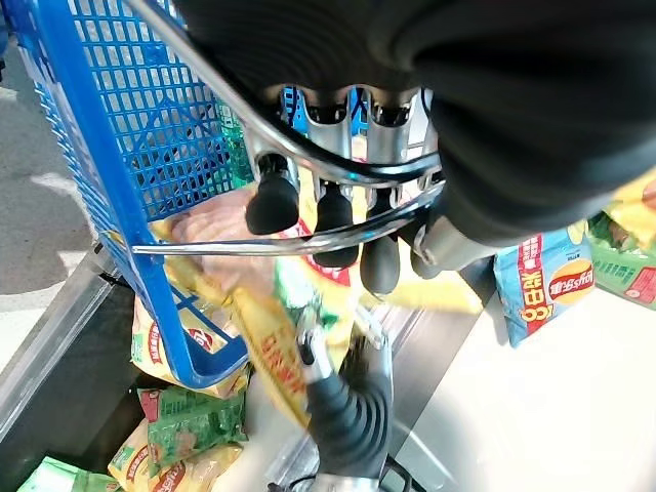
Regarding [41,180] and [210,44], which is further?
[41,180]

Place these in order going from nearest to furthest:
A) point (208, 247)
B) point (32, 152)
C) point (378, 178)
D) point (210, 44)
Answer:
point (210, 44)
point (378, 178)
point (208, 247)
point (32, 152)

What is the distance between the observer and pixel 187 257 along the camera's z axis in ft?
0.756

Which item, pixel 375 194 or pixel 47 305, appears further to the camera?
pixel 47 305

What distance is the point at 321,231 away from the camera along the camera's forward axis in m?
0.116

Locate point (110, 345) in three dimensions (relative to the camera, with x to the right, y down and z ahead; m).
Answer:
(-0.360, 0.131, 0.517)

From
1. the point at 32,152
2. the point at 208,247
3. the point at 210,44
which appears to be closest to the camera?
the point at 210,44

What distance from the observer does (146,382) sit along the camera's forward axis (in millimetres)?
599

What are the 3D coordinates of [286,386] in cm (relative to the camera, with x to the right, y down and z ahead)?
(-3.3, 8.2, 21.5)

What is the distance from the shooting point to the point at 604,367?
1.678 feet

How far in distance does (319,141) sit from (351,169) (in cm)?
2.4

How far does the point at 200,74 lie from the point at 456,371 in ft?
2.060

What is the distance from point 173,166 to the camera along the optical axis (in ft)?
1.051

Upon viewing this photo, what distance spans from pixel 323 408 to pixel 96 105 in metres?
0.202

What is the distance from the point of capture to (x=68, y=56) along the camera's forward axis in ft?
0.474

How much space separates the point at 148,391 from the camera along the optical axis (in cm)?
57.9

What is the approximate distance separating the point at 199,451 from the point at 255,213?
646mm

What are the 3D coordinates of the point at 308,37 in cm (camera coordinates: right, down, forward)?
(-0.5, -4.3, 6.1)

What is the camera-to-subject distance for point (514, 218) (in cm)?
6.4

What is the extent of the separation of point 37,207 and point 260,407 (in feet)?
1.668

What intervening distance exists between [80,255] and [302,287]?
0.543m

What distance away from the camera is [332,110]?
0.316 ft

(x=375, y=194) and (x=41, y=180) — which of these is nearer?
(x=375, y=194)
